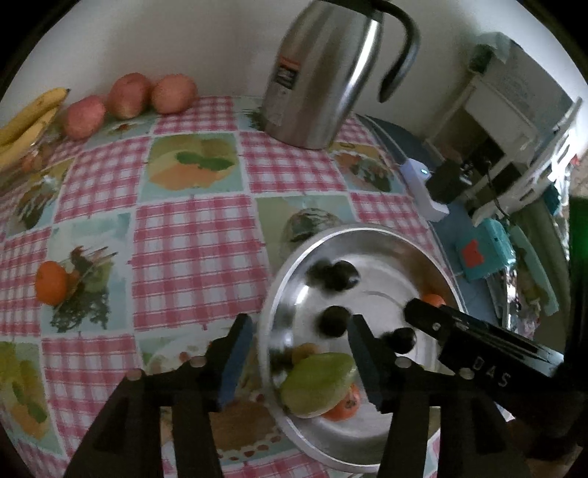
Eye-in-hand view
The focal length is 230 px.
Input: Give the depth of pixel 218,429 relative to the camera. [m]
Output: About 0.128 m
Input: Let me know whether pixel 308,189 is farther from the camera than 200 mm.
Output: Yes
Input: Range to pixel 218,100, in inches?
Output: About 11.8 in
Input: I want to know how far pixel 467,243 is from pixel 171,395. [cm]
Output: About 39.2 cm
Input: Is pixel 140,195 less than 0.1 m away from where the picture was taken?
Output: No
